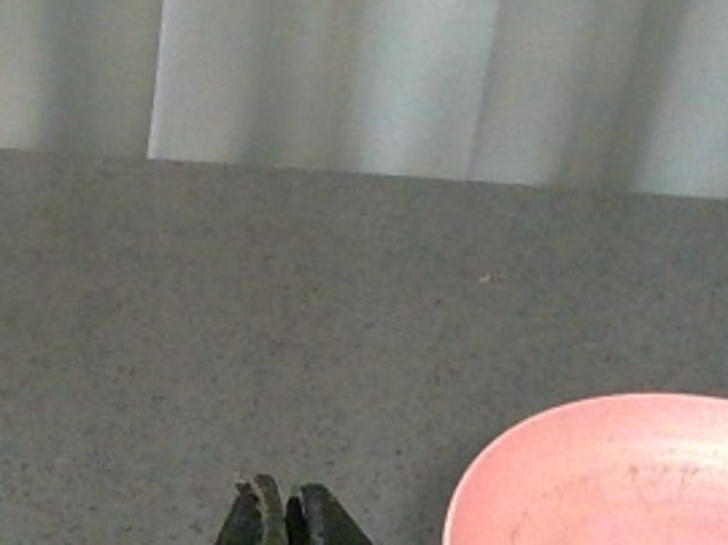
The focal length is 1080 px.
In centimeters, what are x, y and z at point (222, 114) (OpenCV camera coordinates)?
(-9.1, -10.1, 68.5)

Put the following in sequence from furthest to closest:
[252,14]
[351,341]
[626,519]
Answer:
[252,14]
[351,341]
[626,519]

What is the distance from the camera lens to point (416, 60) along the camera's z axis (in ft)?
2.185

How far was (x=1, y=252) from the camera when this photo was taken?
0.582 metres

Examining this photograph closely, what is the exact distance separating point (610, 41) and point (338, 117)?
0.554ft

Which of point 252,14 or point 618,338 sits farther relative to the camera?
point 252,14

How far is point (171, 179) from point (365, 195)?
0.401 ft

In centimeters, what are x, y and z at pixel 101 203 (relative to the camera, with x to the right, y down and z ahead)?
(-15.9, -4.2, 63.9)

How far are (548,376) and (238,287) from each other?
0.164 m

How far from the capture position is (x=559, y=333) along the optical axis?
567 millimetres

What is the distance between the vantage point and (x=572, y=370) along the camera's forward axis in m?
0.539

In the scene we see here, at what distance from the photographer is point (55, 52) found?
26.22 inches

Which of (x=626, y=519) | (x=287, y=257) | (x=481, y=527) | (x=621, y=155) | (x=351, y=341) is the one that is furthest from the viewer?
(x=621, y=155)

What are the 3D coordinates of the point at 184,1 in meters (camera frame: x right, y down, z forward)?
(-0.106, -0.160, 0.632)

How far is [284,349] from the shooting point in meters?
0.528

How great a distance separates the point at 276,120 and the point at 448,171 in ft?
0.377

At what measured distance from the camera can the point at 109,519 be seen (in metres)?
0.414

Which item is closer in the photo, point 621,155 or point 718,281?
point 718,281

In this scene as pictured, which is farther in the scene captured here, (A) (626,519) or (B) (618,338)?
(B) (618,338)

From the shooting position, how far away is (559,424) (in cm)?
45.9

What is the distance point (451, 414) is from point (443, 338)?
6.0 cm

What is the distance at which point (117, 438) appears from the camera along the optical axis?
45.6cm

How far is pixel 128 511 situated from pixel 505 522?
147mm
